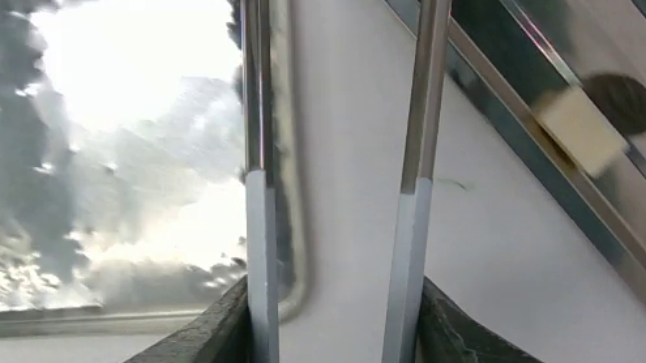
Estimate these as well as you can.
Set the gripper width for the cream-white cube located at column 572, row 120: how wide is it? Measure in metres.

0.022 metres.

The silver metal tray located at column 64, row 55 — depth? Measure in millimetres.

258 millimetres.

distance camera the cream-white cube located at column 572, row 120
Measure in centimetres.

24.5 centimetres.

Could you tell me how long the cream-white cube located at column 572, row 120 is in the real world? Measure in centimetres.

3.8 centimetres.

